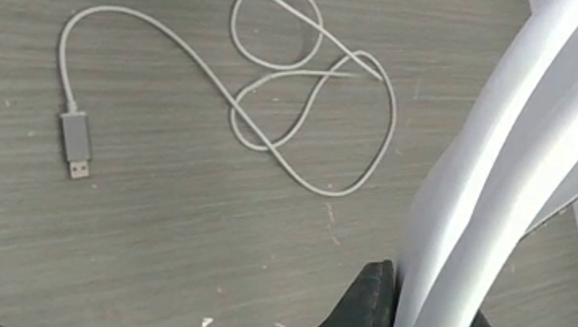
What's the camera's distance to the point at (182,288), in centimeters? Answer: 55.3 centimeters
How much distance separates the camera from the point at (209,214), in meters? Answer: 0.580 meters
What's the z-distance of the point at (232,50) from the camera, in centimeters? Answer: 62.8 centimeters
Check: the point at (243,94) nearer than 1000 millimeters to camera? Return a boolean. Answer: true
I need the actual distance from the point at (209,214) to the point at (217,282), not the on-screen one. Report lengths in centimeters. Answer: 5.5 centimeters
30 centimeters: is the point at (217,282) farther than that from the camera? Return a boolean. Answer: true
